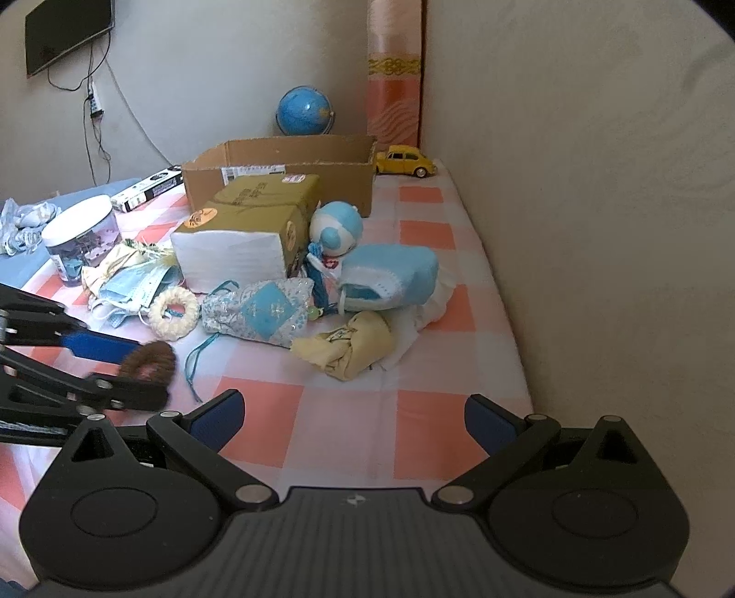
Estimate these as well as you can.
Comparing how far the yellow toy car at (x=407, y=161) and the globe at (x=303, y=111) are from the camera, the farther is the globe.
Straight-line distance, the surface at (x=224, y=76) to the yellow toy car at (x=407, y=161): 113.3 cm.
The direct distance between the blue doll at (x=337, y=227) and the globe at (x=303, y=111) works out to 96.7 cm.
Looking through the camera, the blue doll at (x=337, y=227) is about 28.3 cm away.
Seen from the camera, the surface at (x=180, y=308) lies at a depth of 24.1 cm.
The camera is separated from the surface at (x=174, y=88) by 108.3 cm.
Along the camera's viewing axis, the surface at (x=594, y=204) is 14.2 cm out.
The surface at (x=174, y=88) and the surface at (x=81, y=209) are 124.8 cm apart.
